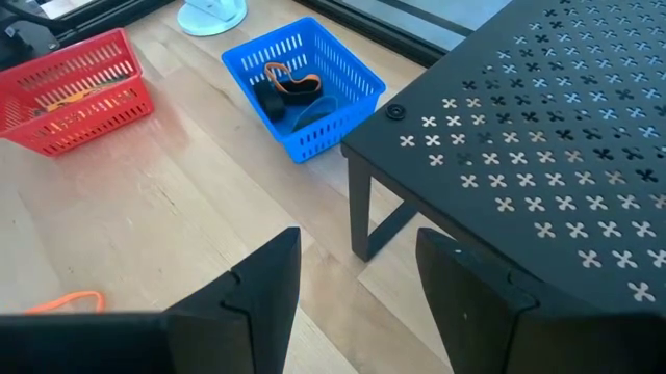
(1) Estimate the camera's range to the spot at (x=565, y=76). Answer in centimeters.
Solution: It's 16.5 cm away.
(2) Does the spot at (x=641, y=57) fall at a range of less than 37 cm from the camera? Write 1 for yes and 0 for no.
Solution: 1
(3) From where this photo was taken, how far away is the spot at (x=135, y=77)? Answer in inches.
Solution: It's 14.2 in away.
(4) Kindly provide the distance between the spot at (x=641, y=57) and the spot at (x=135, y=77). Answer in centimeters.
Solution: It's about 41.7 cm.
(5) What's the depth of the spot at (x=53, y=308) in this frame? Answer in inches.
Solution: 11.2 in from the camera.
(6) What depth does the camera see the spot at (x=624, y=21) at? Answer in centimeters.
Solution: The depth is 18.4 cm.
